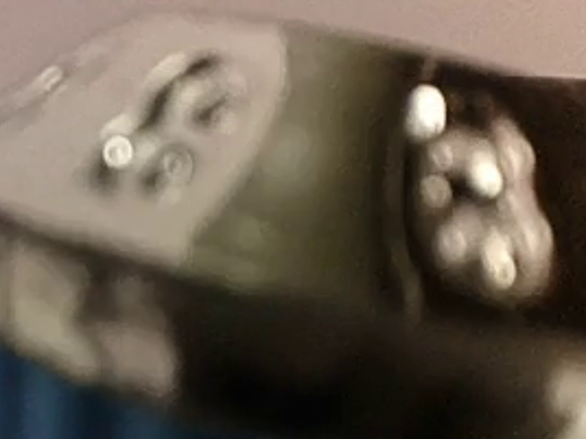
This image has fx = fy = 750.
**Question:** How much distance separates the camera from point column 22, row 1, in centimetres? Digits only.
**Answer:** 62.6

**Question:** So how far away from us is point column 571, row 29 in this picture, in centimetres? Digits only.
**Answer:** 58.6

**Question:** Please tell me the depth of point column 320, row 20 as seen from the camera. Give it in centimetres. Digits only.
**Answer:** 60.9

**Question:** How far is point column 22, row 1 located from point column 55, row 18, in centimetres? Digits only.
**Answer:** 3.6

